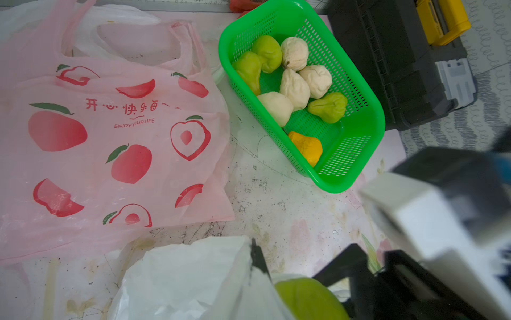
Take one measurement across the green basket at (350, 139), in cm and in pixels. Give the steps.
Actual size ≈ 37.5 cm
Edges: (247, 14), (362, 168)
Size in pixels = √((362 - 247)² + (168 - 14)²) = 192 px
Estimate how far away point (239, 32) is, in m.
0.34
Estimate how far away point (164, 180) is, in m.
0.26
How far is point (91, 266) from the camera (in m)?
0.29
